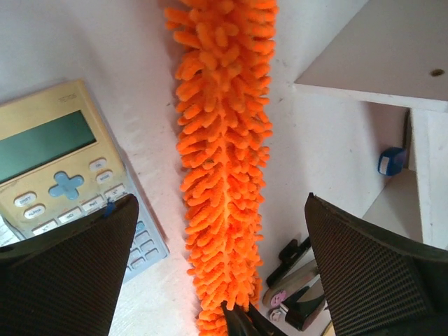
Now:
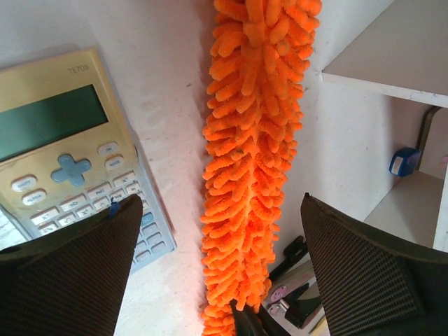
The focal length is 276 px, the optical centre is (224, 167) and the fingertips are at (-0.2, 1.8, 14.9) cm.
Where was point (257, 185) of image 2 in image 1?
[230, 190]
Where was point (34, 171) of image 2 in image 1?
[34, 188]
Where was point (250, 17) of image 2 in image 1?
[203, 46]
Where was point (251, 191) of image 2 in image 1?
[227, 196]
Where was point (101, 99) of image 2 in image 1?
[88, 122]
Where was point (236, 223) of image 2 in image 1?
[216, 227]
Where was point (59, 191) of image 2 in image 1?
[57, 205]
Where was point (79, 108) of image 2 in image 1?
[70, 131]
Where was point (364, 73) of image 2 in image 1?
[335, 82]
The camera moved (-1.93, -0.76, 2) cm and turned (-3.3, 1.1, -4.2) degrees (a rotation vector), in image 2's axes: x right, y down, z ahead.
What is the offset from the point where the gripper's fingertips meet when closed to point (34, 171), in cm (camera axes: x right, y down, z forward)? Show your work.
In image 1: (34, 188)
Lens distortion: small
With the camera's turn undone = (34, 188) rotated by (3.3, -1.1, 4.2) degrees = (26, 158)
Shift in y = 158 - 171 = -13 px
Pixels from centre = 158 - 167 = -9 px
Depth = (focal length × move down - pixels from centre × move ahead) / shift = (276 × (-0.76) - (-9) × 2) / (-13) = (-209.76 - (-18)) / (-13) = -191.76 / (-13) = 14.8 cm
Right of the camera = (x - centre x) × depth / focal length = (34 - 224) × 14.8 / 276 = -10.2 cm
Down from the camera = (y - centre y) × depth / focal length = (171 - 167) × 14.8 / 276 = 0.2 cm
From the fingertips = (right, down, depth) - fingertips = (-10.2, 0.2, 14.8) - (-0.2, 1.8, 14.9) = (-10.0, -1.6, -0.1) cm
Between the fingers? no
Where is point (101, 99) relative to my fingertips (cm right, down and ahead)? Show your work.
In image 1: (88, 122)
Lens distortion: small
With the camera's turn undone = (88, 122) rotated by (3.3, -1.1, 4.2) degrees = (84, 95)
Shift in x = 84 - 101 = -17 px
Pixels from centre = 84 - 224 = -140 px
Depth = (focal length × move right - pixels from centre × move ahead) / shift = (276 × (-1.93) - (-140) × 2) / (-17) = (-532.68 - (-280)) / (-17) = -252.68 / (-17) = 14.9 cm
Right of the camera = (x - centre x) × depth / focal length = (101 - 224) × 14.9 / 276 = -6.6 cm
Down from the camera = (y - centre y) × depth / focal length = (99 - 167) × 14.9 / 276 = -3.7 cm
From the fingertips = (right, down, depth) - fingertips = (-6.6, -3.7, 14.9) - (-0.2, 1.8, 14.9) = (-6.4, -5.5, 0.0) cm
Between the fingers? no
